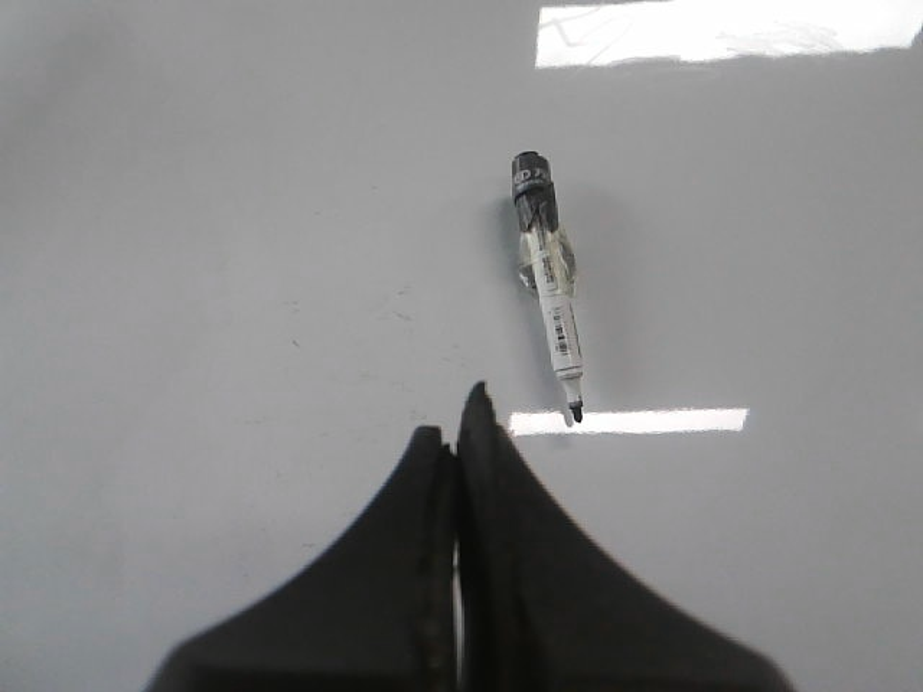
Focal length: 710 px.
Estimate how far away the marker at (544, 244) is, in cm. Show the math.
Physical size ≈ 11.4 cm
Edges: (535, 152), (558, 379)
Size in the image = √((558 − 535)² + (379 − 152)²) = 228 px
Depth = focal length × physical size ÷ size in the image = 710 × 11.4 ÷ 228 = 35.5 cm
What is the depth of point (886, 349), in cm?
36.4
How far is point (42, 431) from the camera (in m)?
0.354
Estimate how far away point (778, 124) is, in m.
0.392
